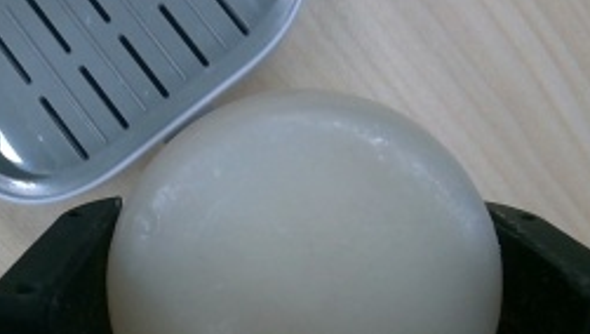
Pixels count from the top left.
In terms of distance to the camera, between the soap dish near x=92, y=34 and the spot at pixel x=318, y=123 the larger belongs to the soap dish near x=92, y=34.
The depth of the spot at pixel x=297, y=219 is 3 inches.
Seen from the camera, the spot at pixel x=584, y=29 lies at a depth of 9 inches.
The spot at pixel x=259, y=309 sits 3 inches from the camera.
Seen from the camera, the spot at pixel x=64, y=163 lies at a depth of 7 inches.
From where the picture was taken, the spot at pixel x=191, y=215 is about 3 inches away.
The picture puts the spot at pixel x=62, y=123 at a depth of 7 inches.
